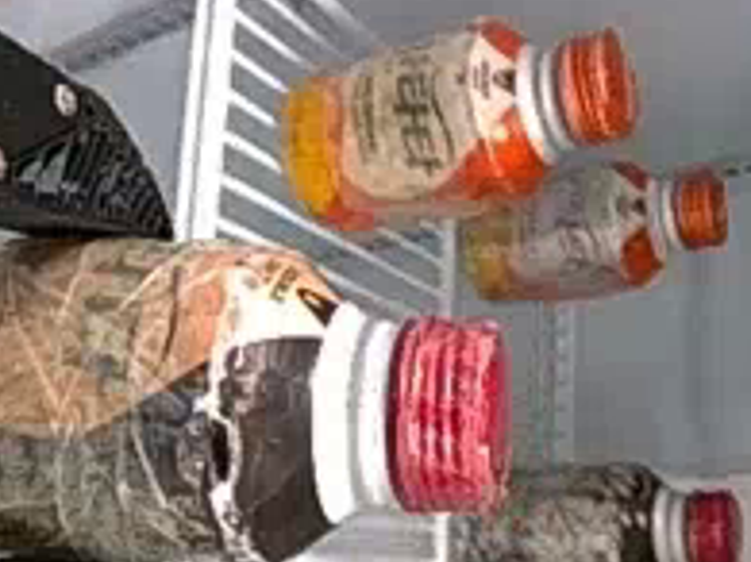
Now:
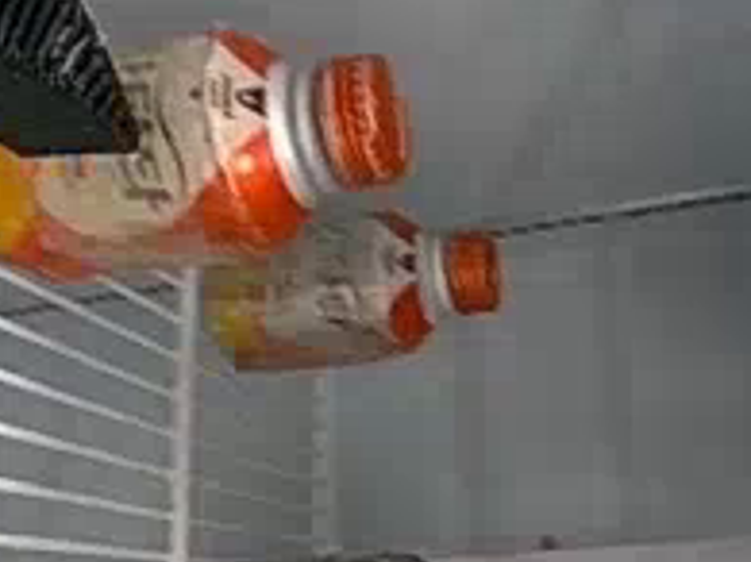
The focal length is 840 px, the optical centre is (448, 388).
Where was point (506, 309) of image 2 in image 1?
[730, 245]
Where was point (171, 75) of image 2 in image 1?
[442, 66]
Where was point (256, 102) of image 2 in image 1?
[508, 82]
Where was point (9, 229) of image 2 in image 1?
[321, 193]
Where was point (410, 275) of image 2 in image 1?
[640, 217]
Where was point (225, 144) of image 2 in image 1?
[483, 119]
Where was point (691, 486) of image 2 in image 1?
out of view
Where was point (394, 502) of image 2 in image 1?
[628, 424]
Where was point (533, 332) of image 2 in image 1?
out of view
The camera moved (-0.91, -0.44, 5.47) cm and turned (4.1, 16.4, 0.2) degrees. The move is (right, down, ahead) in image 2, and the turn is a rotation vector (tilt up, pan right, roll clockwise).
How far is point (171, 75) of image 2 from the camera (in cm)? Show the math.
Match in image 1: (442, 66)
Lens distortion: small
Without the rotation = (442, 66) rotated by (-4.1, -16.4, -0.2) degrees = (196, 122)
Disparity in y = 122 - 75 = 47 px
Pixels from centre = 122 - 388 = -266 px
Depth = (focal length * move down - pixels from centre * move ahead) / disparity = (840 * (-0.44) - (-266) * 5.47) / 47 = (-369.6 - (-1455.02)) / 47 = 1085.42 / 47 = 23.1 cm
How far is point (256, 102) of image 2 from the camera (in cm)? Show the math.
Match in image 1: (508, 82)
Lens distortion: small
Without the rotation = (508, 82) rotated by (-4.1, -16.4, -0.2) degrees = (265, 143)
Disparity in y = 143 - 102 = 41 px
Pixels from centre = 143 - 388 = -245 px
Depth = (focal length * move down - pixels from centre * move ahead) / disparity = (840 * (-0.44) - (-245) * 5.47) / 41 = (-369.6 - (-1340.15)) / 41 = 970.55 / 41 = 23.7 cm
